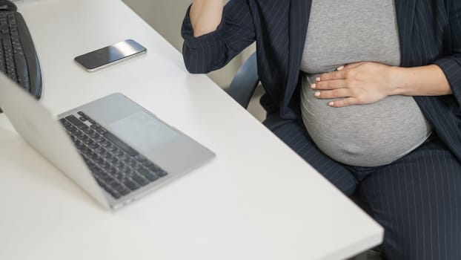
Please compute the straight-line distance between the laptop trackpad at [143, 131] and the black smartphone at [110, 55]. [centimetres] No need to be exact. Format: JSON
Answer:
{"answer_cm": 30}
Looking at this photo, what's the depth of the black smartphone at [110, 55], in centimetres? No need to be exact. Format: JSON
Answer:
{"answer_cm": 181}
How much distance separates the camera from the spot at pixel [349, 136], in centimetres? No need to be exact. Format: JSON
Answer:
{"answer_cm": 175}
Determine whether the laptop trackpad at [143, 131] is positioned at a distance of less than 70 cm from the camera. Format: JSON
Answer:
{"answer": false}
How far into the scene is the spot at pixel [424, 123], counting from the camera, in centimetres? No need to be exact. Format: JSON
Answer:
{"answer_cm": 176}
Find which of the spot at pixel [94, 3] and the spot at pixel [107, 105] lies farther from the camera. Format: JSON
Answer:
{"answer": "spot at pixel [94, 3]"}
